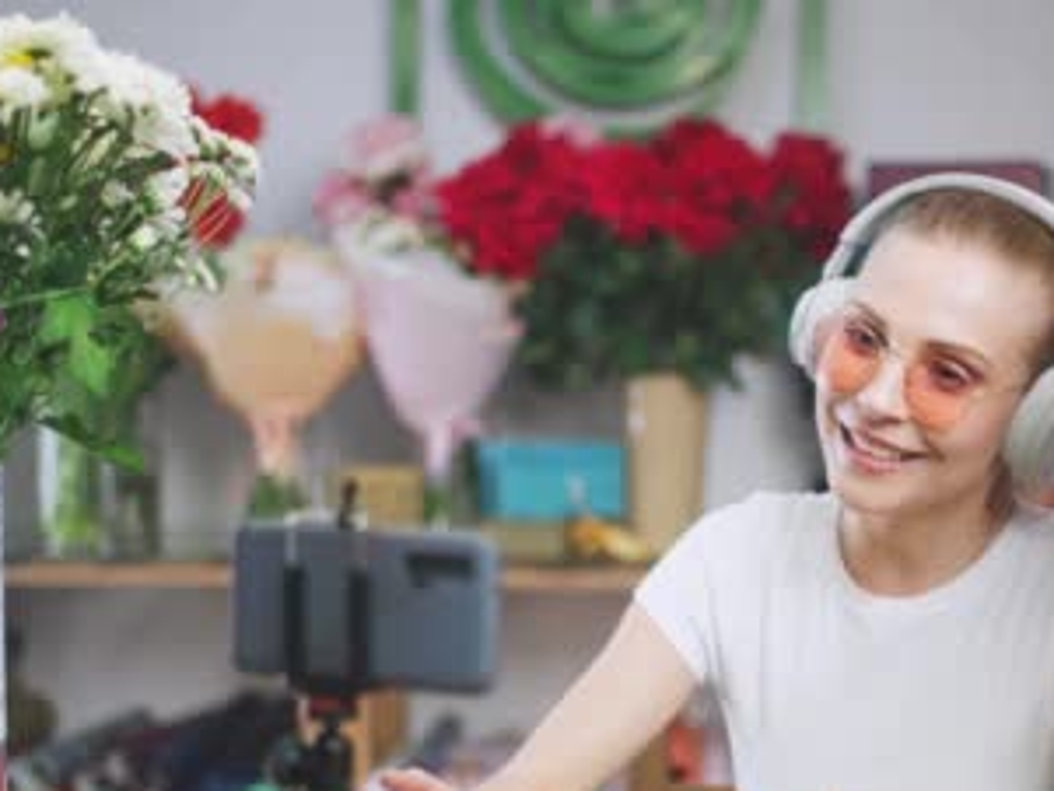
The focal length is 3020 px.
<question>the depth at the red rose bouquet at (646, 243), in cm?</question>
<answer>336.2 centimeters.</answer>
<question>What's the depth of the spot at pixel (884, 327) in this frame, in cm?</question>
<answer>206.4 centimeters.</answer>
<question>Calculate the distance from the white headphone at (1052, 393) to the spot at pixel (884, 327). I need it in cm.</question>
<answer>12.4 centimeters.</answer>
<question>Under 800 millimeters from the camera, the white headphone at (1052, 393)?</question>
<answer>No.</answer>
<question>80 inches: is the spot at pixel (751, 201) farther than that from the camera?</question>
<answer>Yes.</answer>
